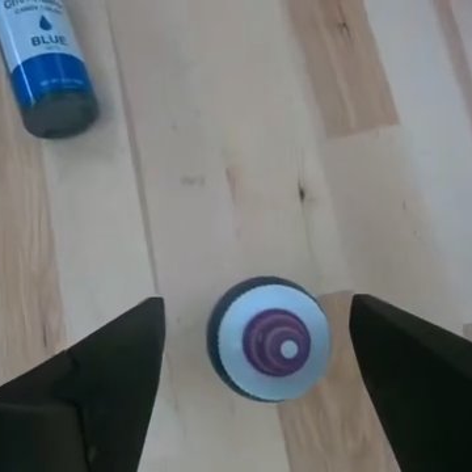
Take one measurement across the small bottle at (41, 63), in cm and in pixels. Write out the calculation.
Actual size ≈ 3.3 cm
Opposite edges: (9, 74), (80, 51)
Apparent size = √((80 - 9)² + (74 - 51)²) = 75 px
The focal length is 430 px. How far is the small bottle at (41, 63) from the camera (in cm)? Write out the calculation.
Depth = focal length × actual size / apparent size = 430 × 3.3 / 75 = 18.9 cm
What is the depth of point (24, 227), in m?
0.205
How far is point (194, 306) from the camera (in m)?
0.196
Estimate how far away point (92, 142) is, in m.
0.212
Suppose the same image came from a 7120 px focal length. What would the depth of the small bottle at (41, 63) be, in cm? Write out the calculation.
Depth = focal length × actual size / apparent size = 7120 × 3.3 / 75 = 313.3 cm
